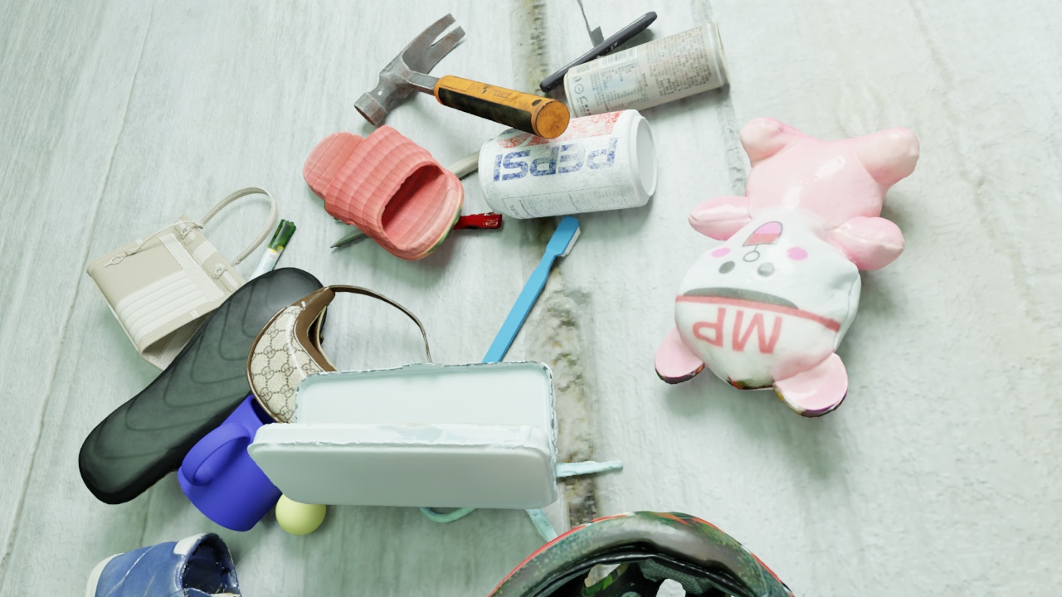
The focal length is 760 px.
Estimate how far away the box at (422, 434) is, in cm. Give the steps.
Edges: (250, 443), (555, 441)
True span parallel to the image plane: about 22.6 cm
Span in the image = sqrt((555 - 250)^2 + (443 - 441)^2) = 305 px
Distance from the camera = focal length * true span / span in the image = 760 * 22.6 / 305 = 56.3 cm
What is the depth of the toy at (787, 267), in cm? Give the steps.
Edges: (872, 133), (804, 416)
True span parallel to the image plane: about 20.3 cm
Span in the image = sqrt((872 - 804)^2 + (416 - 133)^2) = 291 px
Distance from the camera = focal length * true span / span in the image = 760 * 20.3 / 291 = 53.0 cm
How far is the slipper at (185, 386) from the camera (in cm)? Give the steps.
Edges: (91, 494), (313, 275)
True span parallel to the image plane: about 29.0 cm
Span in the image = sqrt((313 - 91)^2 + (494 - 275)^2) = 312 px
Distance from the camera = focal length * true span / span in the image = 760 * 29.0 / 312 = 70.6 cm
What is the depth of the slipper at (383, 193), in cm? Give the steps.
Edges: (318, 144), (450, 230)
True span parallel to the image plane: about 15.1 cm
Span in the image = sqrt((450 - 318)^2 + (230 - 144)^2) = 158 px
Distance from the camera = focal length * true span / span in the image = 760 * 15.1 / 158 = 72.6 cm
